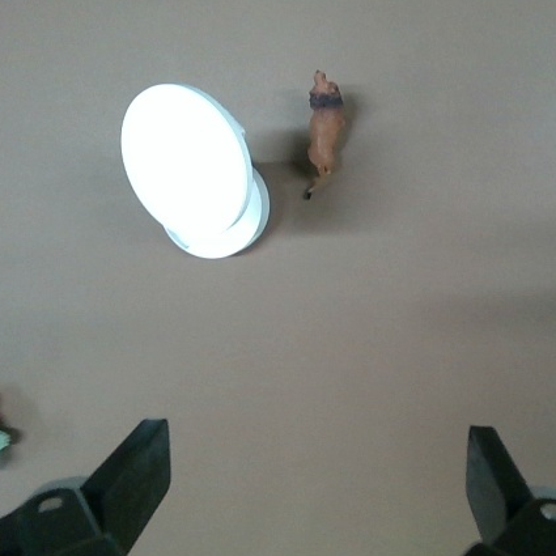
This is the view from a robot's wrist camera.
### What distance along the pointing axis separates the jaws from the lion statue? No need to be exact. Use a full sentence.
Along the tool axis, the lion statue sits beyond the tool tip by 37 cm.

### Which way, up or down in its own camera frame, should the end effector shift to point directly at the lion statue? Use a full sentence.
To be aimed dead at the lion statue, I should move in my camera view up.

